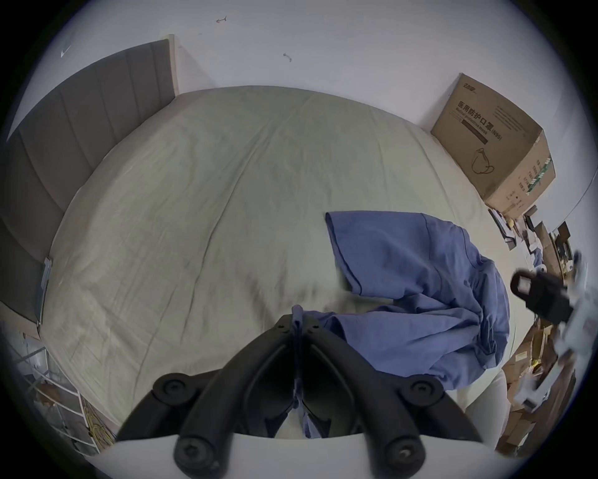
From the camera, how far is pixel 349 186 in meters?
0.31

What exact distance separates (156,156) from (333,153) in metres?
0.41

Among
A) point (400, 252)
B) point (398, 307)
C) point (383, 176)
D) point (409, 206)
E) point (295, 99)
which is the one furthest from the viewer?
point (295, 99)

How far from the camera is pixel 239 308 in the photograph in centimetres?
18.1

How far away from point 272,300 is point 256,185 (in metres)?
0.18

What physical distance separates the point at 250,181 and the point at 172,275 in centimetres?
18.8

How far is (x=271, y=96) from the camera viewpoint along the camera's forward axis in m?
0.54

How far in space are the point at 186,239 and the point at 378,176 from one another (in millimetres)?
380

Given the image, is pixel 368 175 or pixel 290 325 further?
pixel 368 175

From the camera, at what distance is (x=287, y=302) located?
0.19 metres

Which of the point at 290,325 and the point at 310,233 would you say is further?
the point at 310,233

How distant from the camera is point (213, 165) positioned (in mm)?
289

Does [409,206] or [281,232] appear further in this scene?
[409,206]

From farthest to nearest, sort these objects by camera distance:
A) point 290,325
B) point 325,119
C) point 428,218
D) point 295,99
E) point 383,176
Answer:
1. point 295,99
2. point 325,119
3. point 383,176
4. point 428,218
5. point 290,325

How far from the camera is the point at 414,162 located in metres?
0.43

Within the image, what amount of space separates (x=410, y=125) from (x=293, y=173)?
0.89 meters

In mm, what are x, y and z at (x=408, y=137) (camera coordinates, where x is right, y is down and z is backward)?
(444, -419, -555)

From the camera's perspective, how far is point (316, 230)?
0.25 m

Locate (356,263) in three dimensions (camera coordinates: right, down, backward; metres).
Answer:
(0.076, 0.031, -0.229)

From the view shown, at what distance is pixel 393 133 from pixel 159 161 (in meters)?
0.74

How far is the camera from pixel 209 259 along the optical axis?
8.00 inches

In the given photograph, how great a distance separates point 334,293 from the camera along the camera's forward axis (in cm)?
20.7

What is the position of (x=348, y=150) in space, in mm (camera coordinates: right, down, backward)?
(119, -214, -380)
